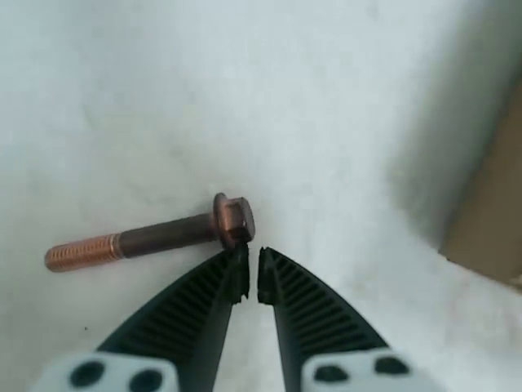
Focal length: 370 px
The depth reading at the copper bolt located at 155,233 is 13.3 cm.
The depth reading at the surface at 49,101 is 13.9 cm.
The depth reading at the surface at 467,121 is 13.1 cm.
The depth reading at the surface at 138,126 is 13.7 cm.
